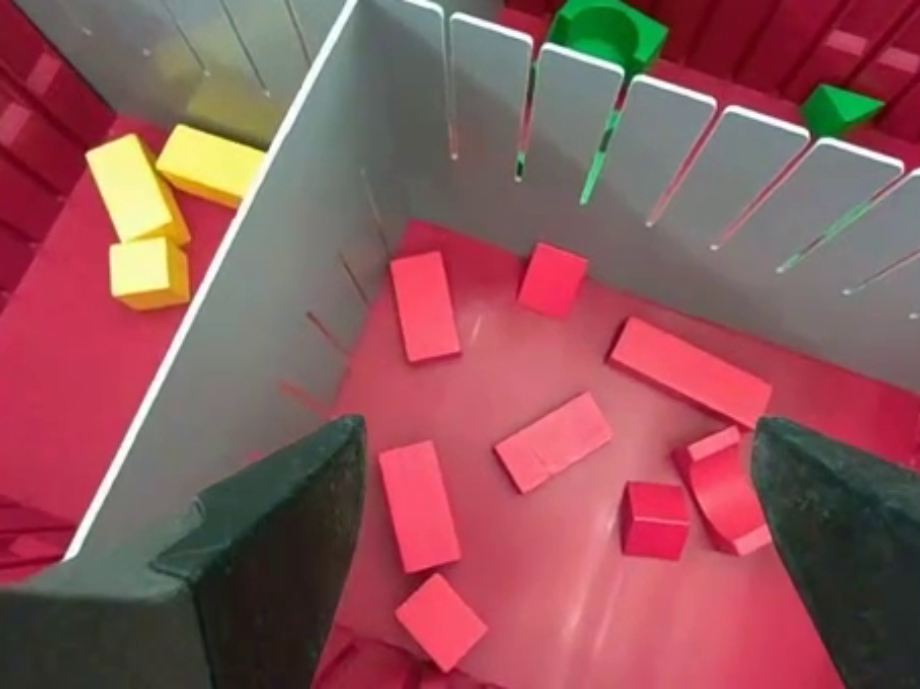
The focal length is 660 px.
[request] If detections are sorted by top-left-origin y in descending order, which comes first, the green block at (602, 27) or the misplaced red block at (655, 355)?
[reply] the misplaced red block
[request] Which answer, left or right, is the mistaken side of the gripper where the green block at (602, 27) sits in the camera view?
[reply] left
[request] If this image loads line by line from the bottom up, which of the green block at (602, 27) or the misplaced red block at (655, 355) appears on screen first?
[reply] the misplaced red block
